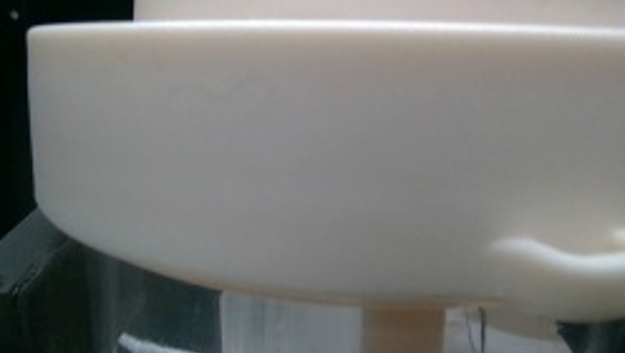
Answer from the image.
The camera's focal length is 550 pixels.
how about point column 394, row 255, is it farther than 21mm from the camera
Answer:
Yes.
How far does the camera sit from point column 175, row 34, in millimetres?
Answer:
52mm.
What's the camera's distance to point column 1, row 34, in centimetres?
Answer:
113.3cm.
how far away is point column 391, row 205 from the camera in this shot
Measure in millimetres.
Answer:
51mm.
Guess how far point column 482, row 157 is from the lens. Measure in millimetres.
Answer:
50mm.
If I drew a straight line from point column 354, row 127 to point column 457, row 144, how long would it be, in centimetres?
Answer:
0.9cm.
